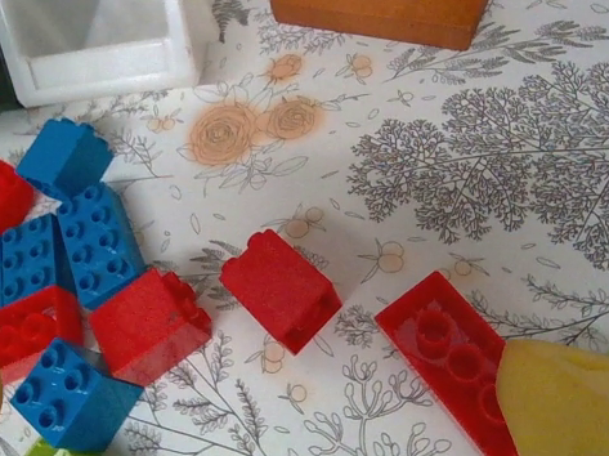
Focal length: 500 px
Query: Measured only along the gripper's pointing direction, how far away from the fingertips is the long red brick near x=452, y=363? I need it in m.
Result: approximately 0.066 metres
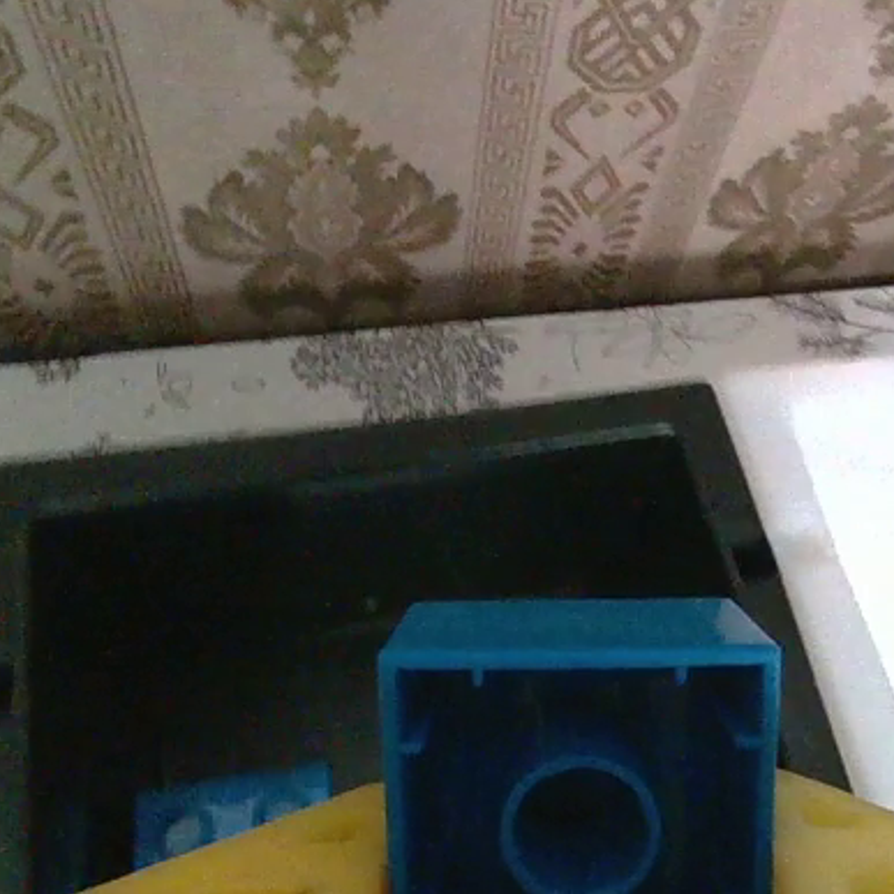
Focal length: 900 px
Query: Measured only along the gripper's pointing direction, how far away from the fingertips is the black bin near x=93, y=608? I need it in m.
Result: approximately 0.051 metres
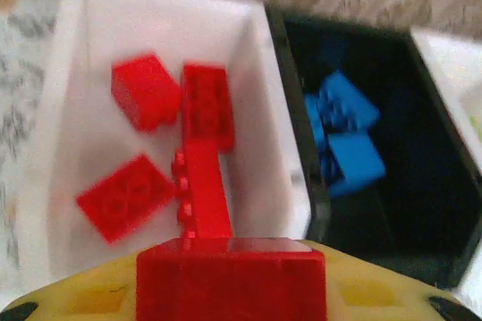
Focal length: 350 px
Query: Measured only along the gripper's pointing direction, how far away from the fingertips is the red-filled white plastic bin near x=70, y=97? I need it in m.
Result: approximately 0.098 metres
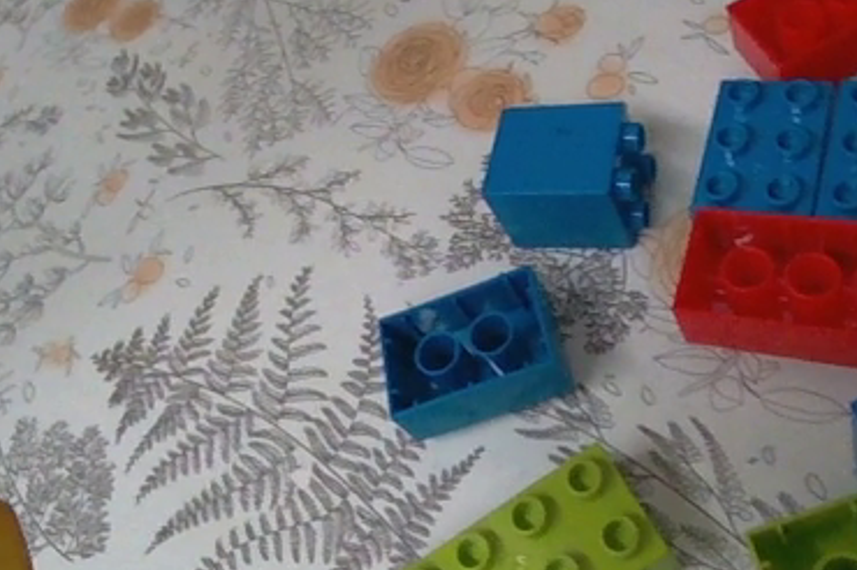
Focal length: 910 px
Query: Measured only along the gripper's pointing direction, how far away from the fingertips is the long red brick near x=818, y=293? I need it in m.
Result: approximately 0.125 metres
